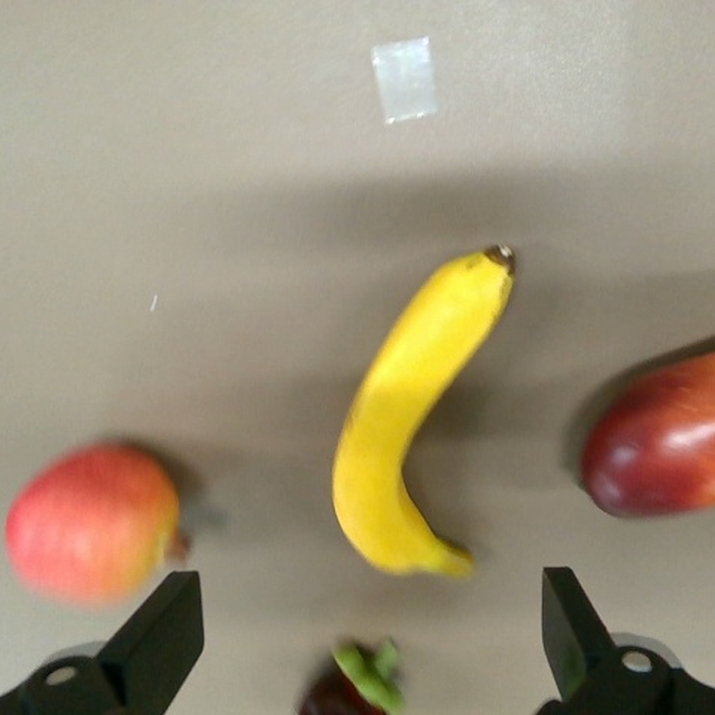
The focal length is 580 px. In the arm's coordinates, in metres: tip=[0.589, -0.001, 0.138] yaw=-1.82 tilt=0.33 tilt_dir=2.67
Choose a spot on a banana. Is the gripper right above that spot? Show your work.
Banana: at (407, 425)
Where the gripper would land: (405, 405)
Gap right in the picture: about 0.001 m
Gap up in the picture: about -0.010 m
Picture right, in the arm's axes = (cos(yaw), sin(yaw)) = (cos(-1.82), sin(-1.82)) = (-0.247, -0.969)
Picture up, in the arm's axes = (-sin(yaw), cos(yaw)) = (0.969, -0.247)
Move = gap right * picture right + gap up * picture up = 0.001 * (-0.247, -0.969) + (-0.010) * (0.969, -0.247) = (-0.010, 0.002) m
New position = tip + move = (0.589, -0.001) + (-0.010, 0.002) = (0.579, 0.001) m
Length of the move = sqrt((-0.010)^2 + 0.002^2) = 0.010 m
Lined up (within 0.02 m)? 0.010 < 0.02, so yes
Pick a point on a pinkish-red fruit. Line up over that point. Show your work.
Pinkish-red fruit: at (93, 523)
Where the gripper would land: (405, 405)
Gap right in the picture: about -0.147 m
Gap up in the picture: about -0.053 m
Picture right, in the arm's axes = (cos(yaw), sin(yaw)) = (cos(-1.82), sin(-1.82)) = (-0.247, -0.969)
Picture up, in the arm's axes = (-sin(yaw), cos(yaw)) = (0.969, -0.247)
Move = gap right * picture right + gap up * picture up = -0.147 * (-0.247, -0.969) + (-0.053) * (0.969, -0.247) = (-0.015, 0.156) m
New position = tip + move = (0.589, -0.001) + (-0.015, 0.156) = (0.574, 0.155) m
Length of the move = sqrt((-0.015)^2 + 0.156^2) = 0.157 m
Lined up before the move (within 0.02 m)? 0.157 >= 0.02, so no
